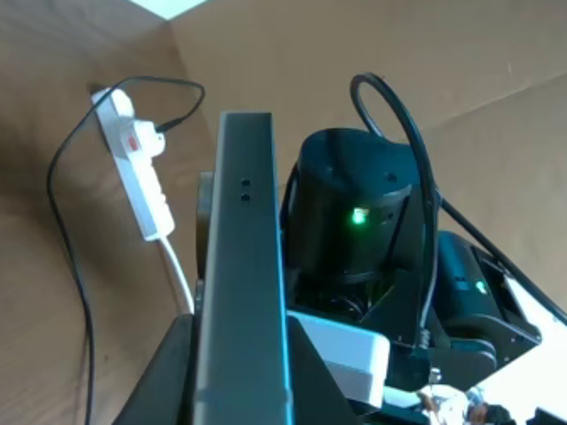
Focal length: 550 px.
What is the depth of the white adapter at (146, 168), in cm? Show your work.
True size ≈ 20.2 cm
Edge pixels: (116, 89), (171, 231)
Size in the image = √((171 − 116)² + (231 − 89)²) = 152 px
Depth = focal length × true size / size in the image = 550 × 20.2 / 152 = 73.1 cm
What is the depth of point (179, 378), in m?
0.070
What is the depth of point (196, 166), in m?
1.009
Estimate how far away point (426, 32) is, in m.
0.995
